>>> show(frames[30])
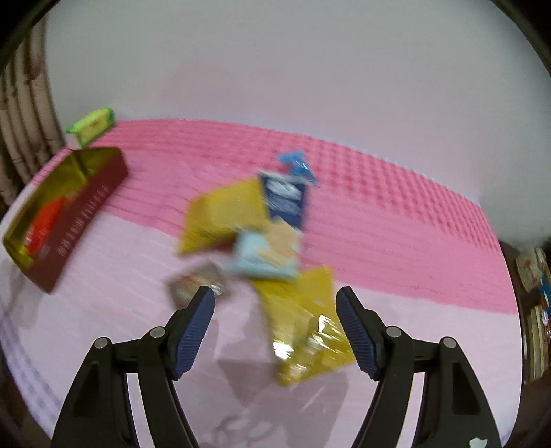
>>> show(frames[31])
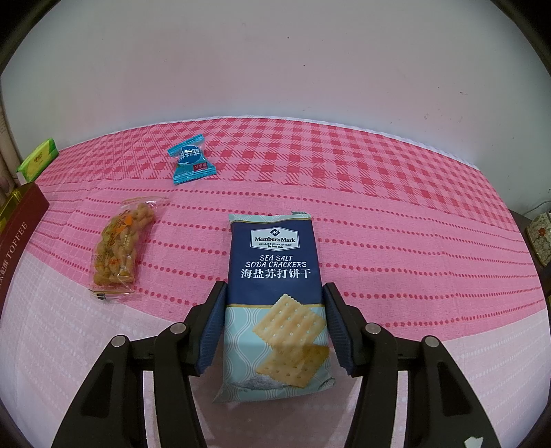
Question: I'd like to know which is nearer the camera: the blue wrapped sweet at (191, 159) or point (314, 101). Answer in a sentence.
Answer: It's the blue wrapped sweet at (191, 159).

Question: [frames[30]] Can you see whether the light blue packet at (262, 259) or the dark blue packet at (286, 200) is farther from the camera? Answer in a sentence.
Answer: The dark blue packet is more distant.

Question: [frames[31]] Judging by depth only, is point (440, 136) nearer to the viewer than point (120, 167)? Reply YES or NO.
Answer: NO

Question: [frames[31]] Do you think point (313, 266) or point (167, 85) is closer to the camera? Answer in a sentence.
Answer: It's point (313, 266).

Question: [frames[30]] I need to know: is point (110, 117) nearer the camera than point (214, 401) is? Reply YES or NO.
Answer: NO

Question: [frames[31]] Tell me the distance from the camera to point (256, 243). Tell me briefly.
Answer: About 12.7 centimeters from the camera.

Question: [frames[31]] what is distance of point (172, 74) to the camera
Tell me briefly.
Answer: 24.7 centimeters or so.

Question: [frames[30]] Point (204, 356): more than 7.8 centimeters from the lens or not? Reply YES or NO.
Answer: YES

